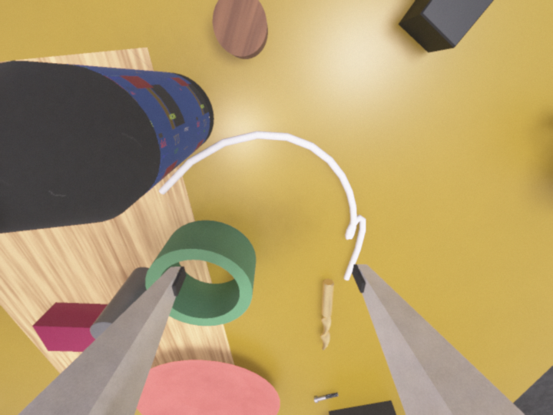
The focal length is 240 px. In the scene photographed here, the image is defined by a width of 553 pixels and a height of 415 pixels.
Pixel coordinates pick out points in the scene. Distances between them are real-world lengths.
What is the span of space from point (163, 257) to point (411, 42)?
260mm

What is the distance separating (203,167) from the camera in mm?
223

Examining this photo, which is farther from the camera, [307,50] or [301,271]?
[301,271]

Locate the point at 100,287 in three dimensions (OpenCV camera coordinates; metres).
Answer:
(-0.212, 0.097, 0.292)

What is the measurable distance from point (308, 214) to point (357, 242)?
0.202ft

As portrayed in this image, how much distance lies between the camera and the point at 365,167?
0.223 m

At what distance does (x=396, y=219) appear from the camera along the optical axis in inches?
9.79

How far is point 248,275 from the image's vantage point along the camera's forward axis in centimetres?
22.3

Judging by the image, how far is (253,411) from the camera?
0.408 m

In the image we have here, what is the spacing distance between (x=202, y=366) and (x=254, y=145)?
0.336 m

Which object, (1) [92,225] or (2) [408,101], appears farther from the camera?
(1) [92,225]

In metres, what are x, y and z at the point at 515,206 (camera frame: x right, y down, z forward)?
(0.239, -0.001, 0.242)

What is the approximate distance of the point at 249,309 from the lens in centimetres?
31.0

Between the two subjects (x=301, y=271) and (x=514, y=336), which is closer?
(x=301, y=271)

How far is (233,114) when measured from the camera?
0.202 metres

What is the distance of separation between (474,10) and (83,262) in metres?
0.404

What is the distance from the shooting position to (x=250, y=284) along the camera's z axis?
225mm

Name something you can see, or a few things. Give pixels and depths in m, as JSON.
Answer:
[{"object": "block", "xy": [67, 326], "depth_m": 0.276}, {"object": "bottle", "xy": [91, 139], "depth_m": 0.077}, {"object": "cylinder", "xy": [240, 27], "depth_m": 0.156}, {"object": "cube", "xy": [442, 21], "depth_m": 0.148}]
